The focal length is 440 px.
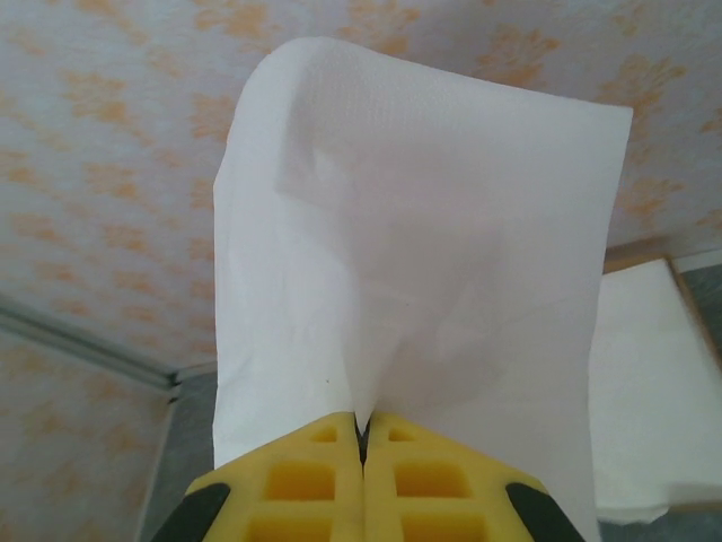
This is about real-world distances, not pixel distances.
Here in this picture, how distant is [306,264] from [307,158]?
1.20 inches

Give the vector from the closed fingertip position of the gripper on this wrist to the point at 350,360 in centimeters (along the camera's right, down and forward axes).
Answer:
(-0.4, -1.4, 0.5)

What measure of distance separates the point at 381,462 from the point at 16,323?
2.459 ft

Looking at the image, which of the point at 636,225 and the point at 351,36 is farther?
the point at 636,225

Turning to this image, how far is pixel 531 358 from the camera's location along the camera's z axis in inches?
5.61

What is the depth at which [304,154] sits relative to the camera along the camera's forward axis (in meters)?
0.120

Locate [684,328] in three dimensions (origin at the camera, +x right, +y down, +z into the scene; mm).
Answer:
(271, 52, 372)

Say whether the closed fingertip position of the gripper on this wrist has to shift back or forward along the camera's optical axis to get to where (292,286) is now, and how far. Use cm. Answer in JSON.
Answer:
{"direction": "forward", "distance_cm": 2.2}

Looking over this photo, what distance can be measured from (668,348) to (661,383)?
0.102ft

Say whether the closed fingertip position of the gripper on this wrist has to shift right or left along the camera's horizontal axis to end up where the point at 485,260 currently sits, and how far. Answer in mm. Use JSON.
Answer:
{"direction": "right", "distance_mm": 38}

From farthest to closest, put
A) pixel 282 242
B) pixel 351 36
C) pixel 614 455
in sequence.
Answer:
1. pixel 614 455
2. pixel 351 36
3. pixel 282 242

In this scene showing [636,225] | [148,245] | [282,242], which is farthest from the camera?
[148,245]

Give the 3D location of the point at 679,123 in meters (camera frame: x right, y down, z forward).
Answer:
(0.240, -0.110, 0.334)

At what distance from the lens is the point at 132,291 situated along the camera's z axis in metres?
0.585

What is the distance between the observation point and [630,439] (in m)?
0.355

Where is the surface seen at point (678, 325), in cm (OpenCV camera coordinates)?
(26.9, 5.0, 37.5)

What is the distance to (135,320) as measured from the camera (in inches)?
25.75

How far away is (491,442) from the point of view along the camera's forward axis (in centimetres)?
12.7

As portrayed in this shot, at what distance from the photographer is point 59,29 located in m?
0.297

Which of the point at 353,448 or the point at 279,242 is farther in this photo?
the point at 279,242

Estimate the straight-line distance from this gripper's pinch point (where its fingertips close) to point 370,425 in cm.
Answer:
1.2

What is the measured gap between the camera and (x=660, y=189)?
1.281ft

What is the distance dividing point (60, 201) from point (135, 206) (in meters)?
0.077

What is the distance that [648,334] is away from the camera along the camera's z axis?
0.387 m

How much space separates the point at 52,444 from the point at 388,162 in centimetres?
75.0

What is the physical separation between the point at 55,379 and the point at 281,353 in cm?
72.3

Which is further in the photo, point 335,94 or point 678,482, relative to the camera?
point 678,482
